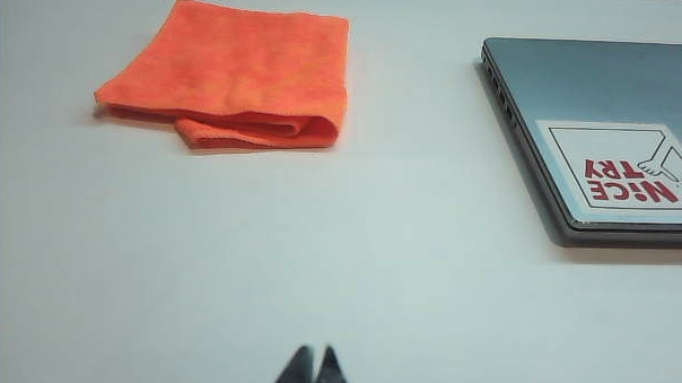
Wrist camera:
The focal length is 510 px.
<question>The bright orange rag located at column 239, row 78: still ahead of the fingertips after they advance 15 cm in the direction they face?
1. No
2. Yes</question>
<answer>2.</answer>
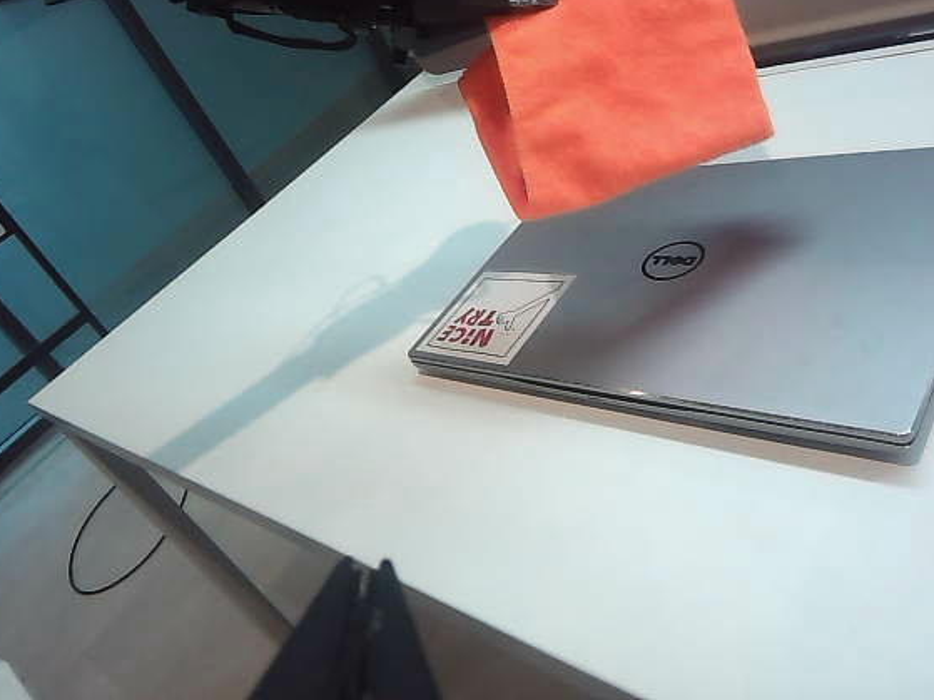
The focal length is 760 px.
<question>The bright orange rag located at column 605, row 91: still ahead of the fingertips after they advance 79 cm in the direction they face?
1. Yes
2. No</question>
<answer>2.</answer>
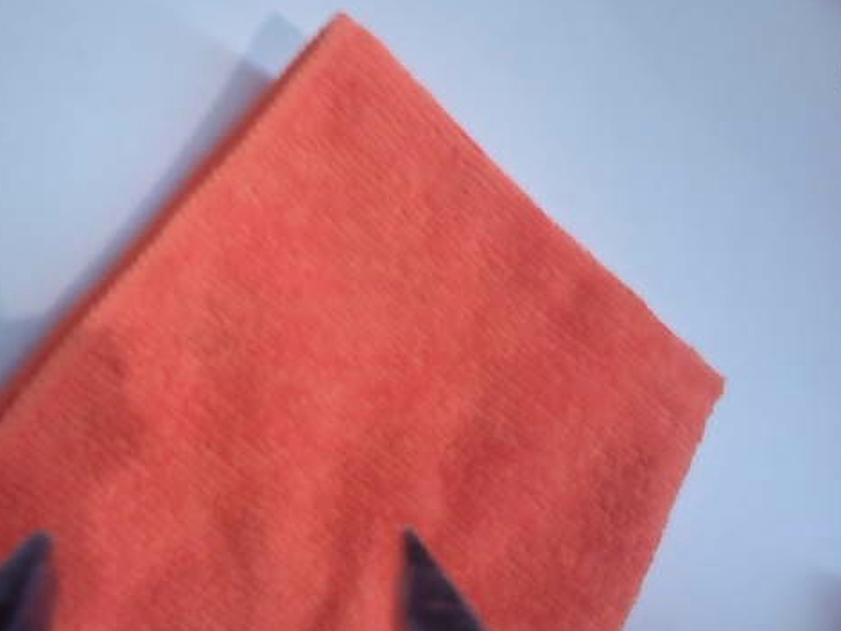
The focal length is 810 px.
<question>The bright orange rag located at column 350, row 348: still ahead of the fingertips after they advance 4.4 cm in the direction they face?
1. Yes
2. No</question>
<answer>1.</answer>
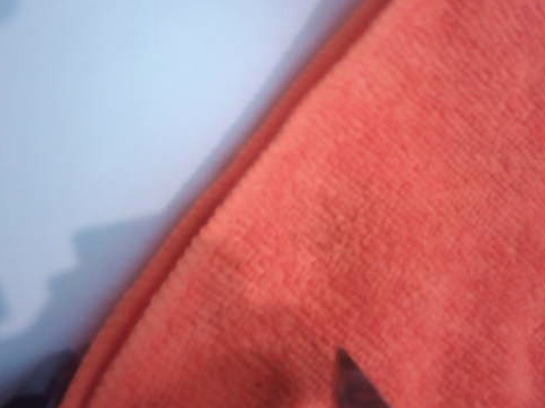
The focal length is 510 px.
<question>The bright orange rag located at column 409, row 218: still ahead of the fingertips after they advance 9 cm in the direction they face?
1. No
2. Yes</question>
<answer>1.</answer>
